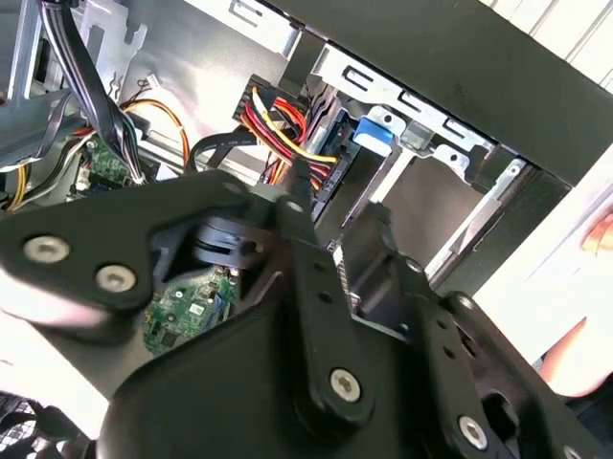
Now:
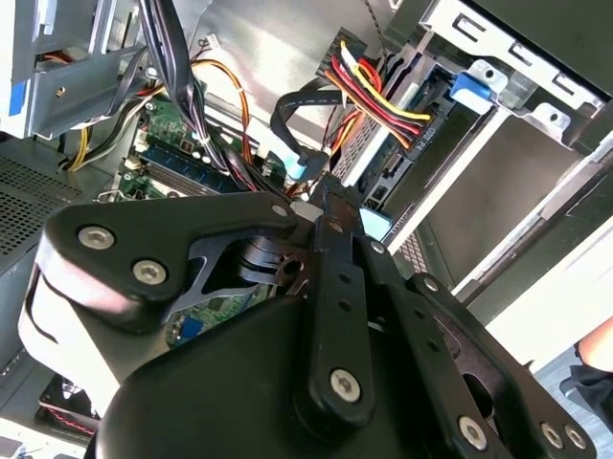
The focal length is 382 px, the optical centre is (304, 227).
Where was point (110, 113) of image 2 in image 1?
[40, 155]
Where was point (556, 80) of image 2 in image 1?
[445, 125]
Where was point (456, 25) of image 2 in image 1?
[345, 76]
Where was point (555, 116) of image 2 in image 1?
[454, 156]
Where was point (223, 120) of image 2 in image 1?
[166, 156]
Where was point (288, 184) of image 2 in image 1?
hidden
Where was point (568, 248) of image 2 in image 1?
[480, 281]
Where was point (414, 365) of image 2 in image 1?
on the gripper
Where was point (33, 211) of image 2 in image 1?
out of view
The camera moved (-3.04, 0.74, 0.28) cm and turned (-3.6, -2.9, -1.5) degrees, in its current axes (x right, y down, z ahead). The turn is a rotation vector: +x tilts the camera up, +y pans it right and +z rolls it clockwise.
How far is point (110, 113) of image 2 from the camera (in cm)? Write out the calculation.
Match in image 1: (40, 155)
Lens distortion: small
With the camera's turn undone = (40, 155) rotated by (3.6, 2.9, 1.5) degrees = (66, 126)
Parallax in x = 66 - 110 = -44 px
Pixels from centre = 66 - 304 = -238 px
Depth = (focal length × move right - pixels from centre × move ahead) / parallax = (382 × (-3.04) - (-238) × 0.28) / (-44) = (-1161.28 - (-66.64)) / (-44) = -1094.64 / (-44) = 24.9 cm
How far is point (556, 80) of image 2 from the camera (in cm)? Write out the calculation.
Match in image 1: (445, 125)
Lens distortion: small
With the camera's turn undone = (445, 125) rotated by (3.6, 2.9, 1.5) degrees = (473, 101)
Parallax in x = 473 - 556 = -83 px
Pixels from centre = 473 - 304 = 169 px
Depth = (focal length × move right - pixels from centre × move ahead) / parallax = (382 × (-3.04) - 169 × 0.28) / (-83) = (-1161.28 - 47.32) / (-83) = -1208.6 / (-83) = 14.6 cm
